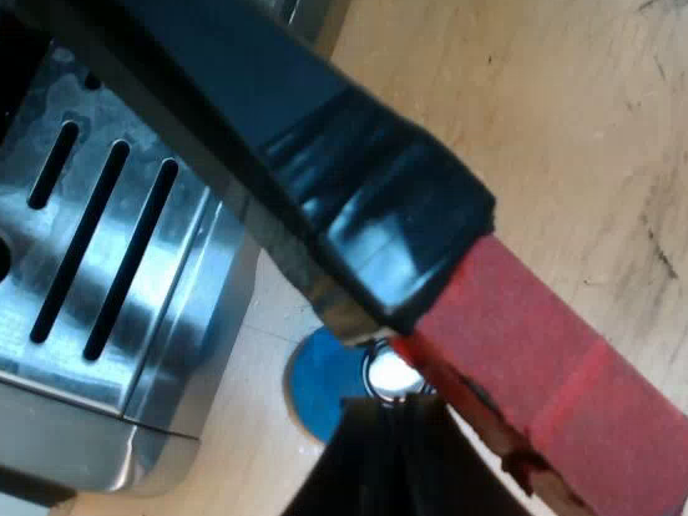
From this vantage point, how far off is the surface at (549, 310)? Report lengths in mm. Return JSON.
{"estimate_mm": 105}

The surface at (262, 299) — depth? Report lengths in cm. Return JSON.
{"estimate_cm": 29.1}

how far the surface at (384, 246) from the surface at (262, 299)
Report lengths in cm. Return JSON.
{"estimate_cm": 19.2}

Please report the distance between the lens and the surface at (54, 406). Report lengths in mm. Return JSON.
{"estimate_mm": 218}

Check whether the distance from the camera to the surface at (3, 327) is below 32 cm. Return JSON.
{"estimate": true}

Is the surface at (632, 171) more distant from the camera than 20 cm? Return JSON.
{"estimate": true}

